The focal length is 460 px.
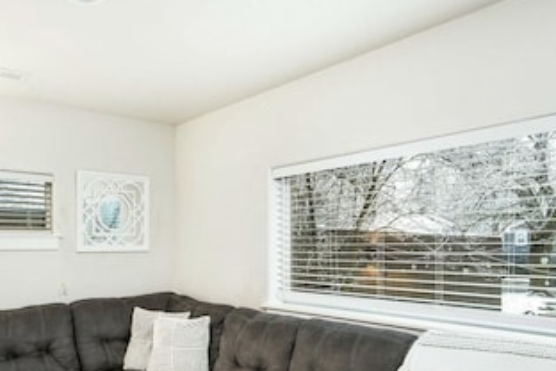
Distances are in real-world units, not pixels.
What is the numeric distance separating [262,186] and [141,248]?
1.22 meters

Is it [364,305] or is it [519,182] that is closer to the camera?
[519,182]

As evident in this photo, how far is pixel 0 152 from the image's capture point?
3046mm

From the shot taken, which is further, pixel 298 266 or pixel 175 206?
pixel 175 206

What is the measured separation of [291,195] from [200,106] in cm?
103

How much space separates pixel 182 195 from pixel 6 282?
1620 mm

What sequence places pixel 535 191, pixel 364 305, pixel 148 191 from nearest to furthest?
pixel 535 191
pixel 364 305
pixel 148 191

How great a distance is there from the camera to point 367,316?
269 cm

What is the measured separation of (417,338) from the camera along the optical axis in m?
2.22

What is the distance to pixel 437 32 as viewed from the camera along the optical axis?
8.46 ft

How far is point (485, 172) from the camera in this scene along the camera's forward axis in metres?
2.43

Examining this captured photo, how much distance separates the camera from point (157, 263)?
3.86m

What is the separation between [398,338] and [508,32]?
4.68 ft

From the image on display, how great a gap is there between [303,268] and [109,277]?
1.57 metres

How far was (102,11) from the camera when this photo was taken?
2156 millimetres

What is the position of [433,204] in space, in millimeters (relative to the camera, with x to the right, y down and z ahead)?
(773, 124, 2591)

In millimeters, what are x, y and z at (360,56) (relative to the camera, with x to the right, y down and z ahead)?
(423, -687, 2871)

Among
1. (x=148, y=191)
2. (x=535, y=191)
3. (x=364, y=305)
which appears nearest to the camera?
(x=535, y=191)

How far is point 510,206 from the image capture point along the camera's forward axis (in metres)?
2.33

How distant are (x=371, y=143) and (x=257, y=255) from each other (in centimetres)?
110

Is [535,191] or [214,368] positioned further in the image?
[214,368]

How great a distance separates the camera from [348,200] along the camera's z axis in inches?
116

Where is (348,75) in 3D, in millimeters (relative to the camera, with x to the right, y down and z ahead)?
(366, -596, 2920)
